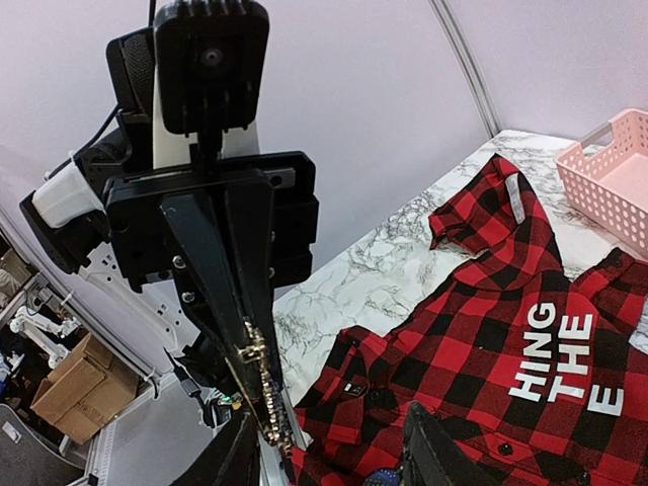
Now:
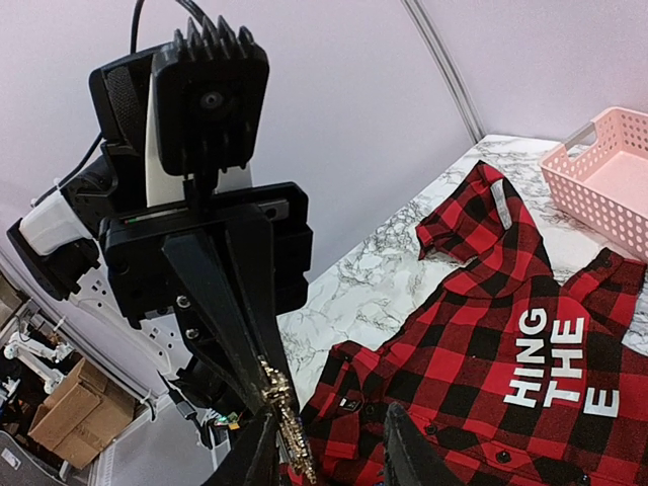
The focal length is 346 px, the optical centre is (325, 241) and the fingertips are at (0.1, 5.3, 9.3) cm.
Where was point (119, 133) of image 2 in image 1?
[135, 101]
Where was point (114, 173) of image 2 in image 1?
[129, 142]
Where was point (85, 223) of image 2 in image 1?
[98, 193]
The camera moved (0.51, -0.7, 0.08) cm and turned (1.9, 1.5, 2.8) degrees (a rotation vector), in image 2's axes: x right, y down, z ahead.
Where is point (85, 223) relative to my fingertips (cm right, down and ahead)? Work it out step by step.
Match in image 1: (98, 193)
Lens distortion: too large to triangulate
Estimated depth ≈ 23.7 cm
Right of the camera ≈ -19.8 cm
Down from the camera ≈ -1.5 cm
Offset = (right, down, depth) - fingertips = (-19.8, -1.5, 23.7) - (0.1, 5.3, 9.3) = (-19.9, -6.8, 14.4) cm
Between the fingers? no
